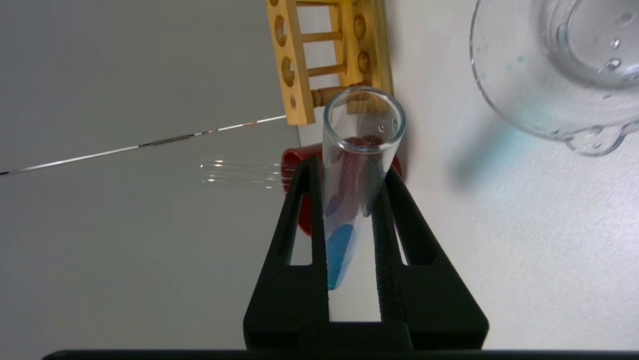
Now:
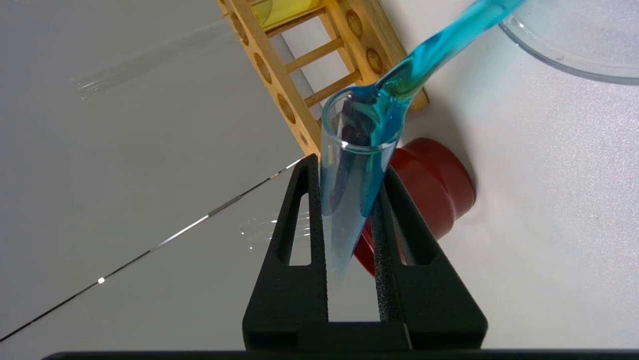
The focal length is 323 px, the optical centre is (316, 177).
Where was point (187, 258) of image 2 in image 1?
[118, 178]
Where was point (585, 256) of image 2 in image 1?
[459, 247]
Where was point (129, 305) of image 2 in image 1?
[37, 207]
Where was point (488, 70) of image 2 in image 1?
[445, 101]
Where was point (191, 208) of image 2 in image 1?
[138, 131]
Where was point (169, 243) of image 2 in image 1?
[103, 158]
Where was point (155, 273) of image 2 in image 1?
[78, 182]
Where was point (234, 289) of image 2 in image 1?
[156, 222]
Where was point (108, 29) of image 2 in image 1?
out of view
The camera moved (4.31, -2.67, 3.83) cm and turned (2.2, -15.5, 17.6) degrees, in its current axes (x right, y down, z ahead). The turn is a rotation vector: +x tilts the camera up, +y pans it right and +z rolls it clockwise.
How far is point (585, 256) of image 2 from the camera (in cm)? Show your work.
In image 1: (459, 247)
Lens distortion: small
Without the rotation = (459, 247) rotated by (-2.2, 15.5, -17.6) degrees = (603, 204)
Shift in y = 204 − 256 = -52 px
Pixels from centre = 204 − 177 = 27 px
Depth = (focal length × move down − pixels from centre × move ahead) / shift = (323 × (-2.67) − 27 × 3.83) / (-52) = (-862.41 − 103.41) / (-52) = -965.82 / (-52) = 18.6 cm
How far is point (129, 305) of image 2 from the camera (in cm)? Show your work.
In image 1: (37, 207)
Lens distortion: small
Without the rotation = (37, 207) rotated by (-2.2, 15.5, -17.6) degrees = (180, 272)
Shift in x = 180 − 129 = 51 px
Pixels from centre = 180 − 316 = -136 px
Depth = (focal length × move right − pixels from centre × move ahead) / shift = (323 × 4.31 − (-136) × 3.83) / 51 = (1392.13 − (-520.88)) / 51 = 1913.01 / 51 = 37.5 cm
